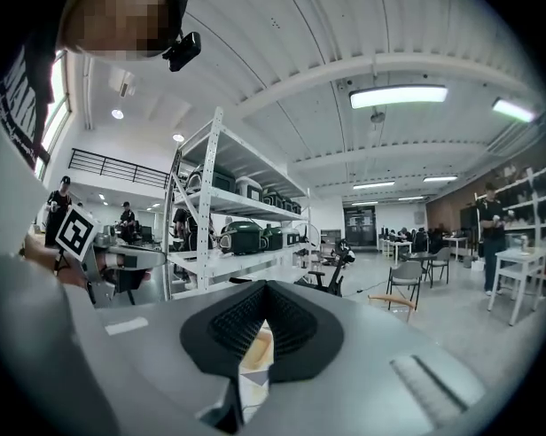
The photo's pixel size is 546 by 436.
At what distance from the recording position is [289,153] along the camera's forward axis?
2725 millimetres

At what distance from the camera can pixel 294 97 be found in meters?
1.357

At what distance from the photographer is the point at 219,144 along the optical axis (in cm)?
85.8

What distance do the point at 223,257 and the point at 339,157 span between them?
2.919m

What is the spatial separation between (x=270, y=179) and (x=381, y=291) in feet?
9.290

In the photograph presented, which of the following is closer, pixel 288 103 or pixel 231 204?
pixel 231 204

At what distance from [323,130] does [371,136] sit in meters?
0.911

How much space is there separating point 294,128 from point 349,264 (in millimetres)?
4242

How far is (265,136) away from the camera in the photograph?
2126 mm

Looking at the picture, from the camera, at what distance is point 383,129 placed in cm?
163.7

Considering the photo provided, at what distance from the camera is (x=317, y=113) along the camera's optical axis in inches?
63.07

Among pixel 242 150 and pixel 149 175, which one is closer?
pixel 242 150

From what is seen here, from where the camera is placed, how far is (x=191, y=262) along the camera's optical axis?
0.673m

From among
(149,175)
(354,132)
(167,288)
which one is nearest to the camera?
(167,288)

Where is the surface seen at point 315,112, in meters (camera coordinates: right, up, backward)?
(0.616, 1.509, -1.570)

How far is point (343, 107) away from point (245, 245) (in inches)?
84.11

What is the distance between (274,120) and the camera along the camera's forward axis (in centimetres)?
179.0

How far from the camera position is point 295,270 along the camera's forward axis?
190.2 centimetres

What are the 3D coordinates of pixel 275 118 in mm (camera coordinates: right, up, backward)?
(36, 1494, -1735)

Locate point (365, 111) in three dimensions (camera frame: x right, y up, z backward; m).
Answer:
(1.319, 1.515, -1.374)

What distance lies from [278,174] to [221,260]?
3.409ft

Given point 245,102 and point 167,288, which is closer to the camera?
point 167,288

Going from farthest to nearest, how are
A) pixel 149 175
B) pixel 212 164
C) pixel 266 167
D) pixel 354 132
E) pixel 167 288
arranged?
pixel 149 175 → pixel 354 132 → pixel 266 167 → pixel 167 288 → pixel 212 164
